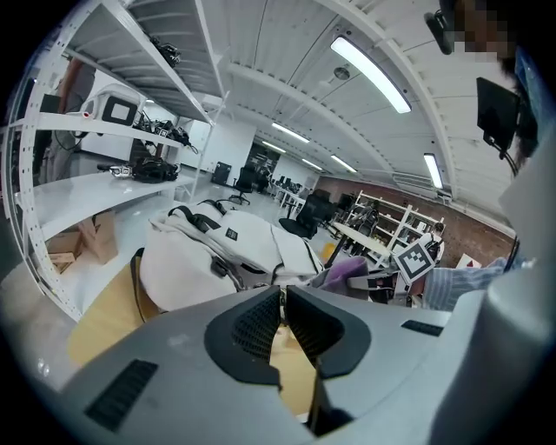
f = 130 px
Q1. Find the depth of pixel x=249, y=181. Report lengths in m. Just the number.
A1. 3.82

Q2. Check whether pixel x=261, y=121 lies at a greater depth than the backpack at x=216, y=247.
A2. yes

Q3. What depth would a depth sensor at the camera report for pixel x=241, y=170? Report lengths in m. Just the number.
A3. 3.72

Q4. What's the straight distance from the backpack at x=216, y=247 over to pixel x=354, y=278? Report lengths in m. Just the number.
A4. 0.32

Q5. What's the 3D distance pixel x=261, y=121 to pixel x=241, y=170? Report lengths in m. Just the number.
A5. 2.07

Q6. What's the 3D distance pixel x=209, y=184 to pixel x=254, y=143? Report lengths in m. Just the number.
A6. 2.65

